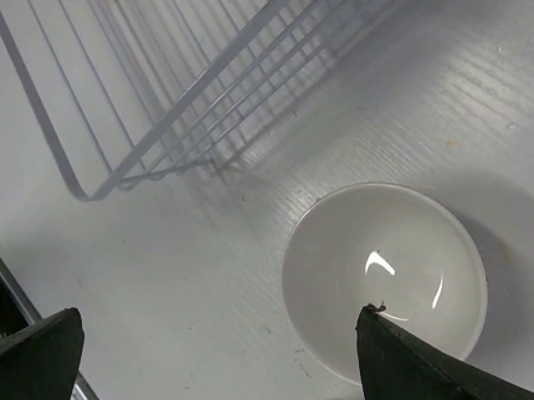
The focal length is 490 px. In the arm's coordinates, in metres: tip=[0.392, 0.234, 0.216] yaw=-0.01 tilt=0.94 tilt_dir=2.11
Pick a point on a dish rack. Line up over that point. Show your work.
Dish rack: at (154, 71)
Where the gripper would land: (412, 259)
Offset right in the picture: about -0.219 m
Offset up in the picture: about 0.149 m
Picture right, in the arm's axes = (cos(yaw), sin(yaw)) = (cos(-0.01), sin(-0.01)) = (1.000, -0.010)
Picture up, in the arm's axes = (-sin(yaw), cos(yaw)) = (0.010, 1.000)
Move = offset right * picture right + offset up * picture up = -0.219 * (1.000, -0.010) + 0.149 * (0.010, 1.000) = (-0.218, 0.151) m
Goal = tip + move = (0.392, 0.234) + (-0.218, 0.151) = (0.174, 0.385) m
Length of the move = sqrt((-0.218)^2 + 0.151^2) = 0.265 m
Lined up before moving (within 0.02 m)? 0.265 >= 0.02, so no
